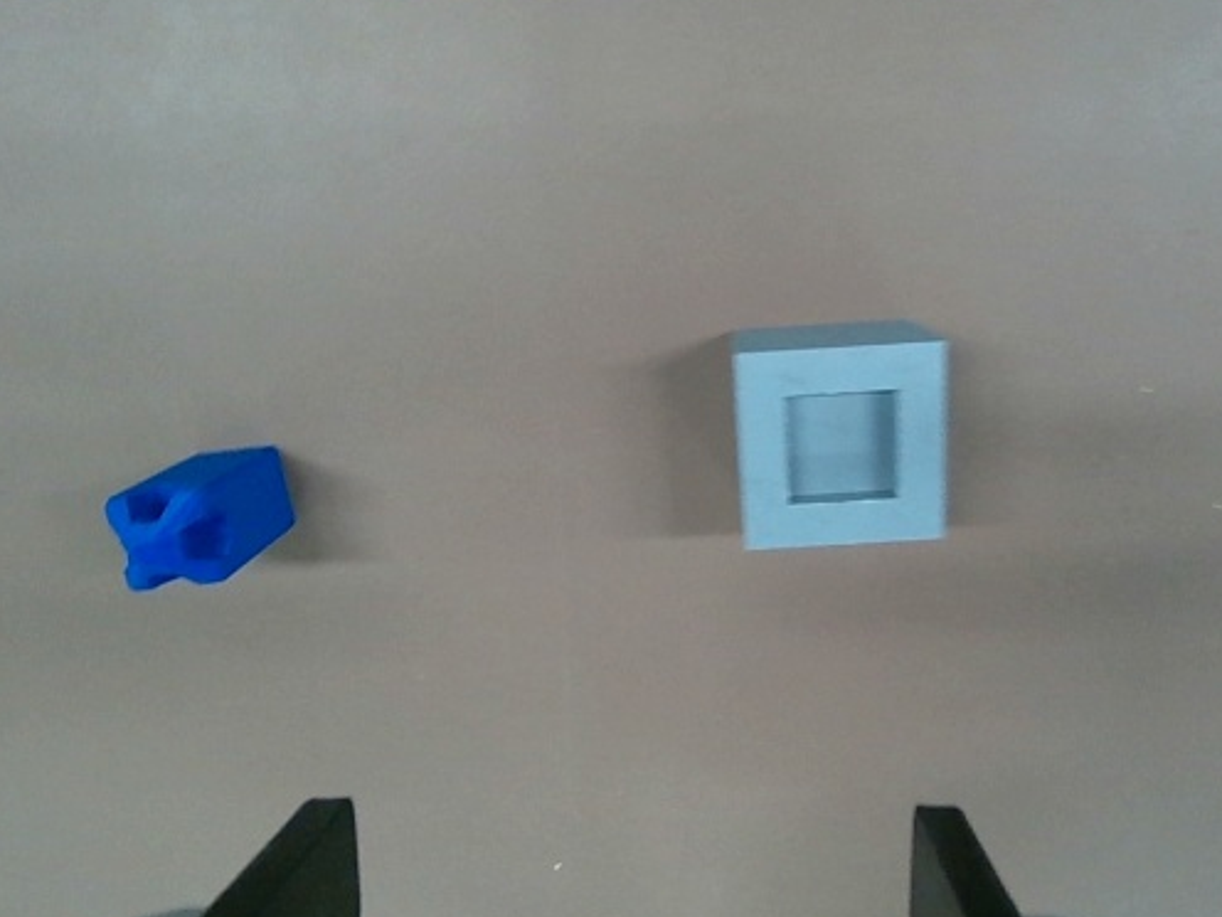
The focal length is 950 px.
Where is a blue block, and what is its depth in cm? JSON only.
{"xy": [838, 403], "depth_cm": 42.4}
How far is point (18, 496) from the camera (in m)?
0.503
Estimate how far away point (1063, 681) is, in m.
0.542
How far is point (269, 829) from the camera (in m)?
0.560
